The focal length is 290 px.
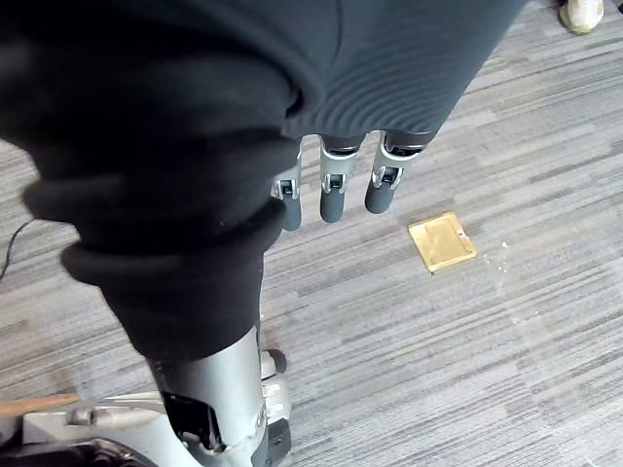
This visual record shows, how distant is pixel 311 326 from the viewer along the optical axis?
2.022 ft

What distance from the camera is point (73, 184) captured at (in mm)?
88

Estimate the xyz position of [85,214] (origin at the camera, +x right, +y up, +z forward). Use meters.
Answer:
(-0.071, 0.010, 0.094)

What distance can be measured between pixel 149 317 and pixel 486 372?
0.666m

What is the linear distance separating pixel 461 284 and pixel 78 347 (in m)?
0.816

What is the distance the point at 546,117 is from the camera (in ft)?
2.527

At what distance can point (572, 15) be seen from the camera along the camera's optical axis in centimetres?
86.4

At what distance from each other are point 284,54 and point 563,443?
795 millimetres

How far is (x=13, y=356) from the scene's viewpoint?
581 mm

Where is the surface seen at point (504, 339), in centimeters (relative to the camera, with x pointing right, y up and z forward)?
(41.1, -19.1, 60.0)

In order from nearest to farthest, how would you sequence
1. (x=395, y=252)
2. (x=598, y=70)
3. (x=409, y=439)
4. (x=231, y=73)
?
(x=231, y=73) → (x=409, y=439) → (x=395, y=252) → (x=598, y=70)

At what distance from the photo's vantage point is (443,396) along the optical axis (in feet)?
1.872

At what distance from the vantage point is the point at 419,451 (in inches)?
21.36

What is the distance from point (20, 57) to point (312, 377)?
0.607 meters

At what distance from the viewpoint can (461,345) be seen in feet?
1.964

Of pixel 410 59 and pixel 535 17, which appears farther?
pixel 535 17

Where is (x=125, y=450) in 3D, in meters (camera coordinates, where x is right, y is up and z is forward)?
(-0.157, -0.179, 0.252)

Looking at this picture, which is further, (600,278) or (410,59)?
(600,278)

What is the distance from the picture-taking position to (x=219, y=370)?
14.6cm

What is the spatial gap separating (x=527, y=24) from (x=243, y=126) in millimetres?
1270

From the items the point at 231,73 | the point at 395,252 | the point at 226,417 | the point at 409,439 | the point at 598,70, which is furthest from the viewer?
the point at 598,70

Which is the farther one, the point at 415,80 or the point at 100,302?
the point at 100,302
